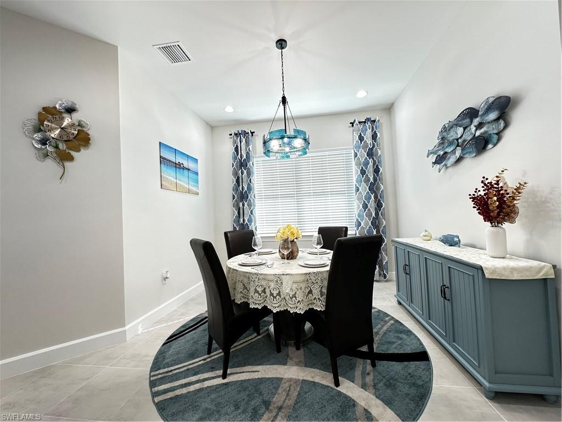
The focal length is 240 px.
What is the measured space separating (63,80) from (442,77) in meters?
3.62

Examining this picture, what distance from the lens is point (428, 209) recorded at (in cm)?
291

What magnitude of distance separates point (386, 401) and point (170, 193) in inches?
122

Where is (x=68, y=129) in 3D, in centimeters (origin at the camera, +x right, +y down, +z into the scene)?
(-187, -71, 211)

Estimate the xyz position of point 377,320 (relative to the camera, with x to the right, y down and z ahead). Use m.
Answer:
(1.03, 1.17, 2.55)

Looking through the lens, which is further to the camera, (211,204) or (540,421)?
(211,204)

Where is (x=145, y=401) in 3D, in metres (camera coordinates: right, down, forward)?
(-0.87, 1.22, 1.53)

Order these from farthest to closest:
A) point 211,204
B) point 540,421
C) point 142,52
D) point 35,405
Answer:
point 211,204 → point 142,52 → point 35,405 → point 540,421

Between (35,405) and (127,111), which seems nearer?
(35,405)

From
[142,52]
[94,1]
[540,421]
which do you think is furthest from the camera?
[142,52]

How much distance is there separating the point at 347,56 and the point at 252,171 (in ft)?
7.51

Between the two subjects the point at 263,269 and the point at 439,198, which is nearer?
the point at 263,269

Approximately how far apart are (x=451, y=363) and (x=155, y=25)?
3721mm

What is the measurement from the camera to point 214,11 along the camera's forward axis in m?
2.03

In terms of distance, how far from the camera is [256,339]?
2227mm

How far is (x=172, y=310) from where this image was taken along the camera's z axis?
10.0 feet

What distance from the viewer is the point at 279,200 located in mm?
4391

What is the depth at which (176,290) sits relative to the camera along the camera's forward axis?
3238 millimetres

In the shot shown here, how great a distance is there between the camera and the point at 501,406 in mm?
1392

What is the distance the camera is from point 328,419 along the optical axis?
4.41 ft

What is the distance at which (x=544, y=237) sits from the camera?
1.46m

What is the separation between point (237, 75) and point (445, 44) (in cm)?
225

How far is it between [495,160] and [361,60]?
179 centimetres
